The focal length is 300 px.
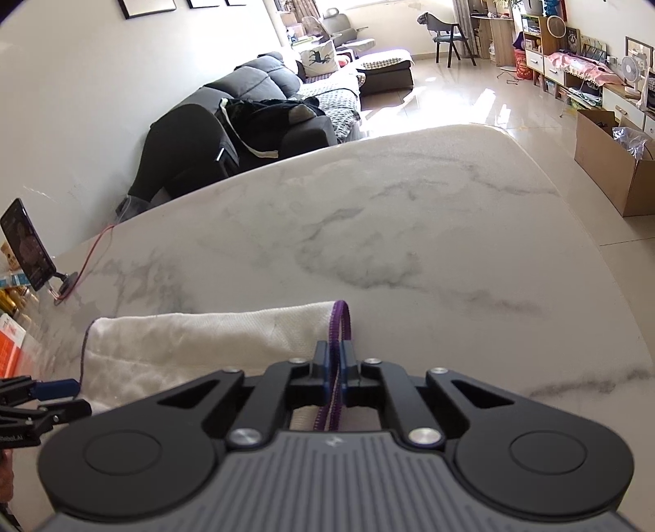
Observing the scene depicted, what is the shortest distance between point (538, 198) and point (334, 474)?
9.74 inches

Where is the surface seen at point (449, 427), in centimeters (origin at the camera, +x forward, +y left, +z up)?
(6.5, -2.8, -3.8)

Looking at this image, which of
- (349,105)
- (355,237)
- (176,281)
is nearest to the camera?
(355,237)

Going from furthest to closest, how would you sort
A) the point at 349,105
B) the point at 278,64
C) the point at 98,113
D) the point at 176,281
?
the point at 278,64 → the point at 349,105 → the point at 98,113 → the point at 176,281

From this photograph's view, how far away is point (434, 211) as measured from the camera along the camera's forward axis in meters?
0.23

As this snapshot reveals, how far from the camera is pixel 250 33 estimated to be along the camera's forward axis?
2.07 m

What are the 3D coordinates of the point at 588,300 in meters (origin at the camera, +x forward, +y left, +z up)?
(0.138, -0.152, -0.017)

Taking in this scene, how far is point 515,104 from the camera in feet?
6.11

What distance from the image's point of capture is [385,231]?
230mm

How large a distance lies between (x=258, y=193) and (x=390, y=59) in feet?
9.11

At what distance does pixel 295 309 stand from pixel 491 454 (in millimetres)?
144

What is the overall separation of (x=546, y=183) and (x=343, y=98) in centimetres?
180.1

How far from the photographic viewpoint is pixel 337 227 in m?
0.25

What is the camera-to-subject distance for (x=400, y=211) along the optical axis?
0.24 metres

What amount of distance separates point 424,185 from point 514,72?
11.683ft

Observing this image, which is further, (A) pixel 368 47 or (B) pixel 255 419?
(A) pixel 368 47

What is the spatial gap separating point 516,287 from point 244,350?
0.555 feet

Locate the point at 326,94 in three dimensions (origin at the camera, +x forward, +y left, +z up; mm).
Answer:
(1799, 72, 1197)

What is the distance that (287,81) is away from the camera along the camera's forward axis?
2.03 metres

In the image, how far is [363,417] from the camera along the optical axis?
0.451 ft

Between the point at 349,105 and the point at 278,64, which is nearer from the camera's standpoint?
the point at 349,105

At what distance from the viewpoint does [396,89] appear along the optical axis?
250.6 cm
